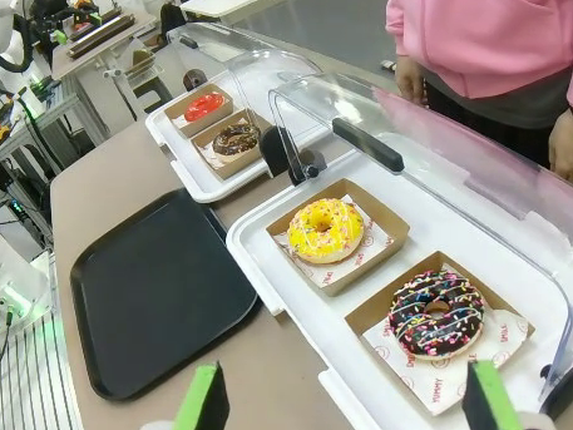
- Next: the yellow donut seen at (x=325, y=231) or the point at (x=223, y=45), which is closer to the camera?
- That would be the yellow donut seen at (x=325, y=231).
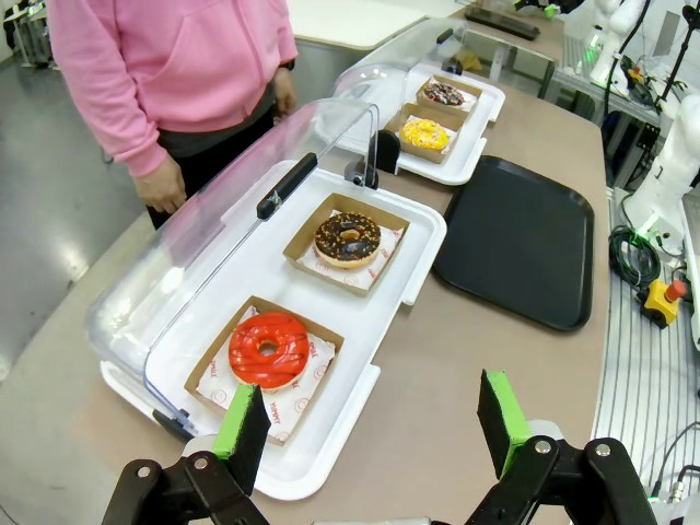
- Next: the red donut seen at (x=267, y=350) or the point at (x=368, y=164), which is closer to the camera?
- That would be the red donut seen at (x=267, y=350).
